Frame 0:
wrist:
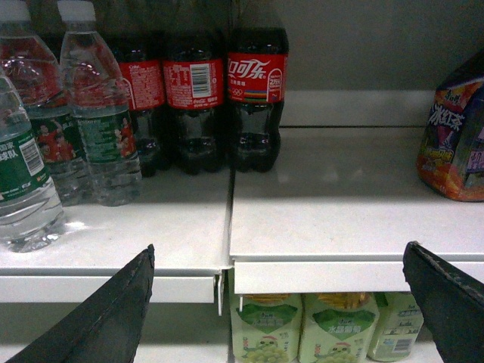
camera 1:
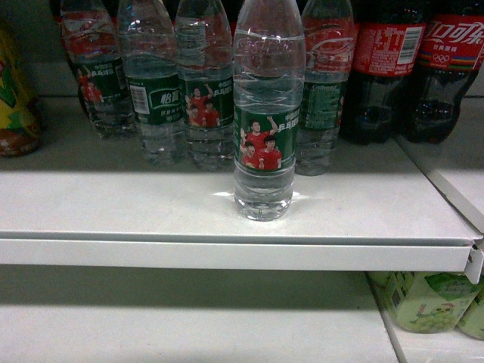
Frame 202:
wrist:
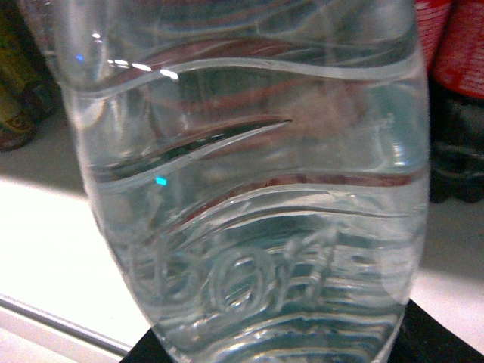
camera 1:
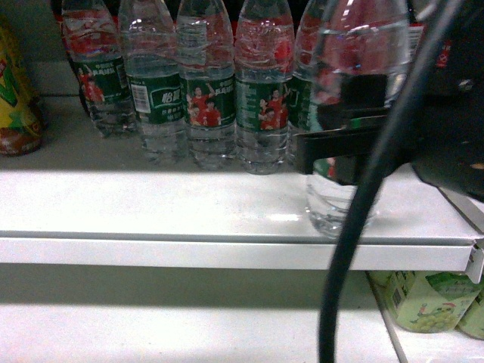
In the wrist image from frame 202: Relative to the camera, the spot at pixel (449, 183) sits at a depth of 0.245 metres.
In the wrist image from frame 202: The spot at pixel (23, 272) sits 0.255 metres from the camera.
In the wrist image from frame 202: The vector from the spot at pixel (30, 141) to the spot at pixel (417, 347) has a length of 0.485 metres.
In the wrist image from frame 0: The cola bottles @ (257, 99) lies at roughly 0.385 metres from the camera.
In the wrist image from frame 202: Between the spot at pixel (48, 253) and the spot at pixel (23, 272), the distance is 0.023 metres.
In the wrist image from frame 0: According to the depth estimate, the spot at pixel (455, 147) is 0.352 metres from the camera.
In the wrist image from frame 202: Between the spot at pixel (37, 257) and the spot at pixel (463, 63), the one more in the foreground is the spot at pixel (463, 63).
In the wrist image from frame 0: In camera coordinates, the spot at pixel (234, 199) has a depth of 0.387 metres.
